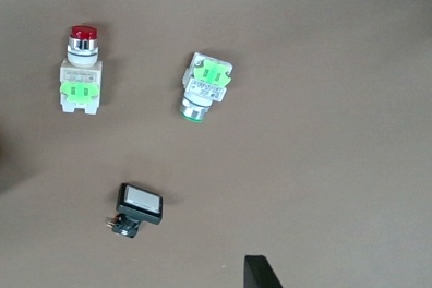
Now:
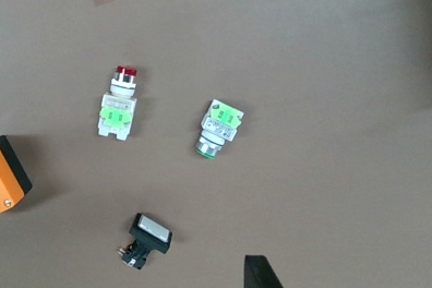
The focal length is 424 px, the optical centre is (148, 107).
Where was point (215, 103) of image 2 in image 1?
[198, 59]
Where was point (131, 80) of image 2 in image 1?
[91, 45]
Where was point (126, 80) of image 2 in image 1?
[84, 46]
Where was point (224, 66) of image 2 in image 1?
[204, 9]
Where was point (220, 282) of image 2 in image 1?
[218, 235]
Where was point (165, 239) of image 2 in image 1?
[156, 210]
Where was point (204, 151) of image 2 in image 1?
[189, 115]
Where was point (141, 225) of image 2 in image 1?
[128, 200]
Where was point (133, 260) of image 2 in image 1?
[124, 231]
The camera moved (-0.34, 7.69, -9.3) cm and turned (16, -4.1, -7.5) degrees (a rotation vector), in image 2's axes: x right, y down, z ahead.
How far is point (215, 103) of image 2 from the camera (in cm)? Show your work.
Match in image 1: (198, 59)
Lens distortion: small
Without the rotation = (198, 59) rotated by (-16, 4.1, 7.5) degrees = (228, 187)
Parallax in y = 187 - 103 = 84 px
Pixels from centre = 187 - 107 = 80 px
Depth = (focal length * move down - pixels from centre * move ahead) / parallax = (424 * 7.69 - 80 * (-9.3)) / 84 = (3260.56 - (-744)) / 84 = 4004.56 / 84 = 47.7 cm
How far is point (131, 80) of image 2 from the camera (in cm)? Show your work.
Match in image 1: (91, 45)
Lens distortion: small
Without the rotation = (91, 45) rotated by (-16, 4.1, 7.5) degrees = (123, 159)
Parallax in y = 159 - 80 = 79 px
Pixels from centre = 159 - 107 = 52 px
Depth = (focal length * move down - pixels from centre * move ahead) / parallax = (424 * 7.69 - 52 * (-9.3)) / 79 = (3260.56 - (-483.6)) / 79 = 3744.16 / 79 = 47.4 cm
